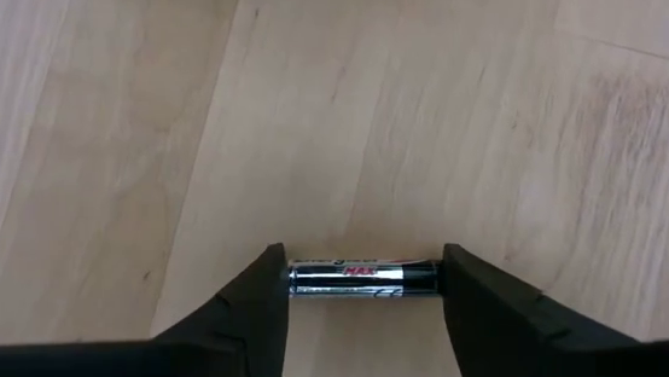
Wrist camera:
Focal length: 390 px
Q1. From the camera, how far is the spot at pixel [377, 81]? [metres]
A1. Roughly 0.113 meters from the viewpoint.

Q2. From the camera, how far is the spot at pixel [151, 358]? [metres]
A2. Roughly 0.035 meters from the viewpoint.

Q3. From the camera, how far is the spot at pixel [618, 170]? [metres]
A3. Roughly 0.116 meters from the viewpoint.

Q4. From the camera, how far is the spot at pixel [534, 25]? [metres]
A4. Roughly 0.115 meters from the viewpoint.

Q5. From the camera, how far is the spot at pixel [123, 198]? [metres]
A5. Roughly 0.108 meters from the viewpoint.

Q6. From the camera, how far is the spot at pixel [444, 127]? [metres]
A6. Roughly 0.113 meters from the viewpoint.

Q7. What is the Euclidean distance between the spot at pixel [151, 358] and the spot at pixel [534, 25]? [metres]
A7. My estimate is 0.127 meters.

